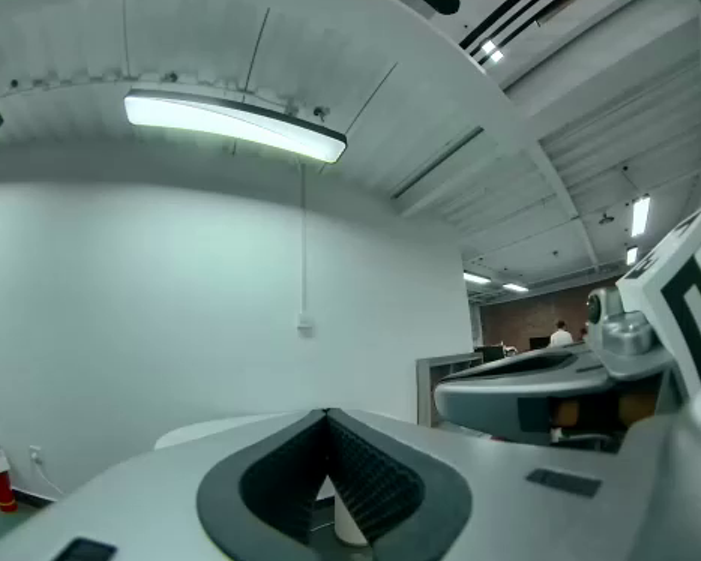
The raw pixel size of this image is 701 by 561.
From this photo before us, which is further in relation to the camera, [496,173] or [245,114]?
[496,173]

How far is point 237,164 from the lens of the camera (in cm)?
149.9

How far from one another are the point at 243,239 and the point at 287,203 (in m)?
0.453

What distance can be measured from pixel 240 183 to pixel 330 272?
930mm

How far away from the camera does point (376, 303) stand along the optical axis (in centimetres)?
178.2

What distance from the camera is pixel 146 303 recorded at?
3.180 feet

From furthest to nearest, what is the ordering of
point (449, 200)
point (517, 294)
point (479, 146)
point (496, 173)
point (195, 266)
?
point (517, 294)
point (449, 200)
point (496, 173)
point (479, 146)
point (195, 266)

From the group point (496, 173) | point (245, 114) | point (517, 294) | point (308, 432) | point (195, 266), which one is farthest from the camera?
point (517, 294)

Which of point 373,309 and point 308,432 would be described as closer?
point 308,432

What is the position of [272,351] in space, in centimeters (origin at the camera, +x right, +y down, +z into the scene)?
(-47.1, 43.4, 127.8)

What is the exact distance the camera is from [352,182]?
2.010m

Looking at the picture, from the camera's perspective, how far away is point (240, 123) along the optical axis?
37.45 inches

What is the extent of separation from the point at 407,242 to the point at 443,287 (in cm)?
61.1

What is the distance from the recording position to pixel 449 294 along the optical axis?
2325mm

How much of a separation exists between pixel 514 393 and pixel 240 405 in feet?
4.556

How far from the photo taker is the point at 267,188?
1.569m

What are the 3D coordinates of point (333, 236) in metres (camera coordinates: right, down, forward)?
(-0.125, -0.347, 1.750)

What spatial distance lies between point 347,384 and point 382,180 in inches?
69.12

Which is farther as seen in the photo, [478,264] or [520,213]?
[478,264]

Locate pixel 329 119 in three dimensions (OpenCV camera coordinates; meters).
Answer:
(-0.114, -1.078, 1.348)

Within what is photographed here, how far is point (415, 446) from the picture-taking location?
0.066 metres

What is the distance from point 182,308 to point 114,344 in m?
0.448

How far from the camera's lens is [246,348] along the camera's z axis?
3.956 ft
